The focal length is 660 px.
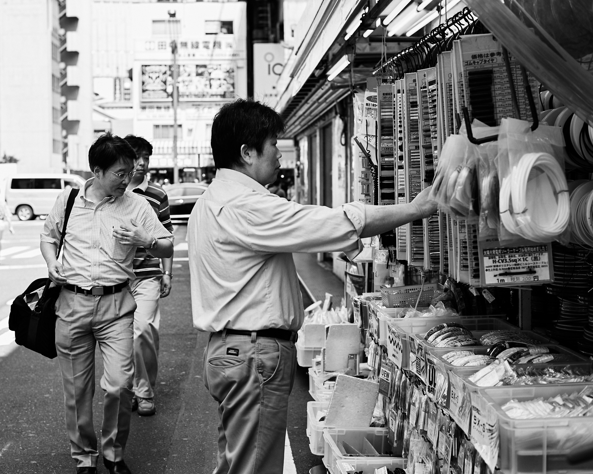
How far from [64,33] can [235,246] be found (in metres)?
59.2

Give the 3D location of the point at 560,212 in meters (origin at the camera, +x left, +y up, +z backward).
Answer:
(-0.76, 0.07, -1.92)

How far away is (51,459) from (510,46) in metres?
4.03

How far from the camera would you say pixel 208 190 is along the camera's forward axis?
2744mm

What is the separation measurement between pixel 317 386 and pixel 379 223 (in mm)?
2718

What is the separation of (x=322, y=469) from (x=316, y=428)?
337mm

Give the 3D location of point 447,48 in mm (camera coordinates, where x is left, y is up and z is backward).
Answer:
(-606, 756, -2660)

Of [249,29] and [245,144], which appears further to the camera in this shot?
[249,29]

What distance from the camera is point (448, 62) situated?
245cm

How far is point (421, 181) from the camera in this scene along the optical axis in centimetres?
288

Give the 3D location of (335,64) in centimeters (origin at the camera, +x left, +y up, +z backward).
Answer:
(-33, 148, -571)

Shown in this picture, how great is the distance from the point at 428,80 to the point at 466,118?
739mm

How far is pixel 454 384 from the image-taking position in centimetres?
239

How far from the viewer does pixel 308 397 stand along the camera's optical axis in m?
5.86

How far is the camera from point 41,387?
6.18 metres

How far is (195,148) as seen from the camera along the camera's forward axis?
4950 centimetres

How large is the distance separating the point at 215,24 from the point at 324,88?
51.3 m

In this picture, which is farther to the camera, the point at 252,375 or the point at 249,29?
the point at 249,29

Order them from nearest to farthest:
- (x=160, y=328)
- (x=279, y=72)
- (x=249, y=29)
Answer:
(x=160, y=328), (x=279, y=72), (x=249, y=29)

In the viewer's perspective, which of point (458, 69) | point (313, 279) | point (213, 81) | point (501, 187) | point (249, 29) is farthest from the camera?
point (213, 81)

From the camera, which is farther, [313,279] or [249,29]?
[249,29]

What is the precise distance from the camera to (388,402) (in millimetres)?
3760

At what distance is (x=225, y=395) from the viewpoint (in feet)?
8.71
